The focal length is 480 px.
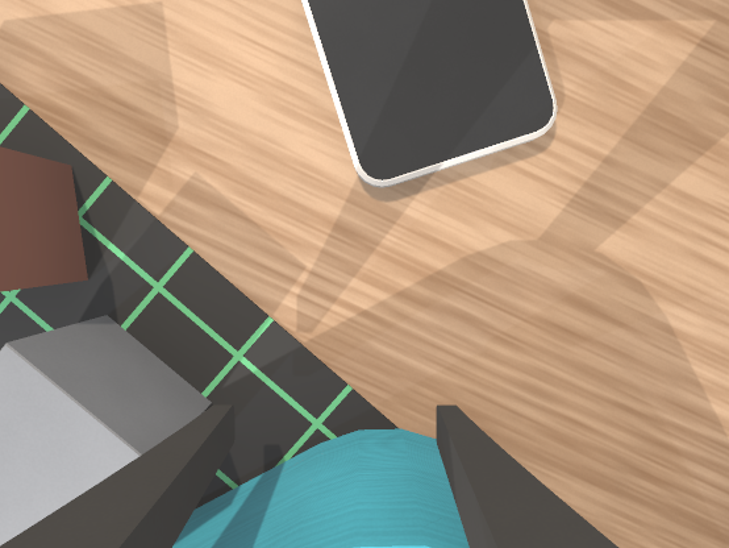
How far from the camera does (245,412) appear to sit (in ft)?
0.610

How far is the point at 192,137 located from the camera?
0.180 m

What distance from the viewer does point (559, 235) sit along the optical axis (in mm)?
182

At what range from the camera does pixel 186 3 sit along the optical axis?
177 millimetres

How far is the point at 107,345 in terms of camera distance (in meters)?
0.166

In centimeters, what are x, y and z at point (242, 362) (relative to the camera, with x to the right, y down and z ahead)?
(-4.7, 3.4, 18.5)

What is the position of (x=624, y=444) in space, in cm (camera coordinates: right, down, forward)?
(10.1, 6.6, 18.7)

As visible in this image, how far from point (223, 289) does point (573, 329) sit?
0.443ft

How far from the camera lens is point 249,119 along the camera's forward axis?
18.0cm

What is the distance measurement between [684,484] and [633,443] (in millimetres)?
26

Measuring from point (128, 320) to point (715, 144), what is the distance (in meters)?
0.232

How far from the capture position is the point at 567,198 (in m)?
0.181

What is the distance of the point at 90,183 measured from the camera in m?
0.180

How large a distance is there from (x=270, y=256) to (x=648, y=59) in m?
0.159
